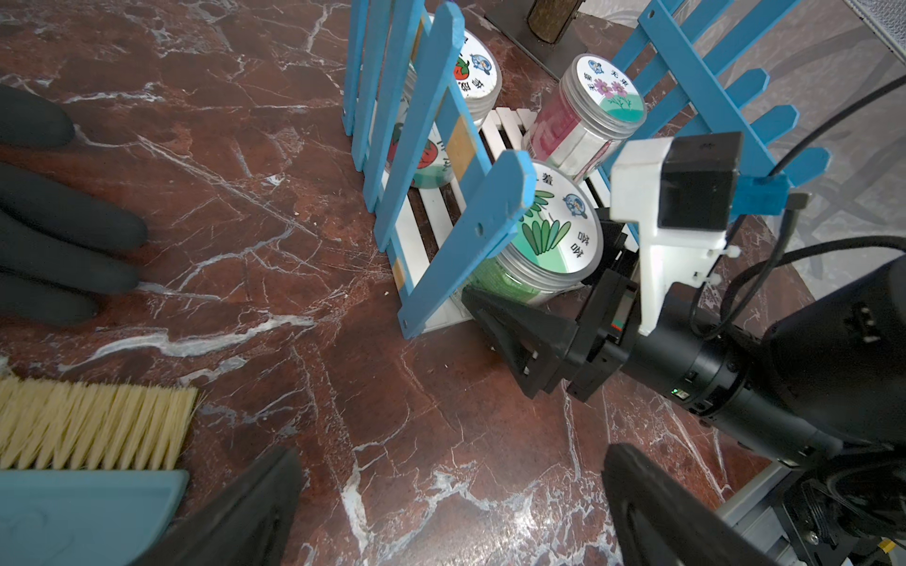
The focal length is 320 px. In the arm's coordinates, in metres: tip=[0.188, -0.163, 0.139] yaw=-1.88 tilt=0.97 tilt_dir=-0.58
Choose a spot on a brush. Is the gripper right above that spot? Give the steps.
Brush: at (98, 421)
Where the gripper would land: (376, 453)
Gap right in the picture: about -0.143 m
Gap up in the picture: about 0.014 m
Picture right, in the arm's axes = (cos(yaw), sin(yaw)) = (cos(-1.88), sin(-1.88)) = (-0.304, -0.953)
Picture up, in the arm's axes = (-sin(yaw), cos(yaw)) = (0.953, -0.304)
Move = gap right * picture right + gap up * picture up = -0.143 * (-0.304, -0.953) + 0.014 * (0.953, -0.304) = (0.057, 0.132) m
New position = tip + move = (0.188, -0.163) + (0.057, 0.132) = (0.245, -0.031) m
Length of the move = sqrt(0.057^2 + 0.132^2) = 0.144 m
Lined up (within 0.02 m)? 0.144 >= 0.02, so no
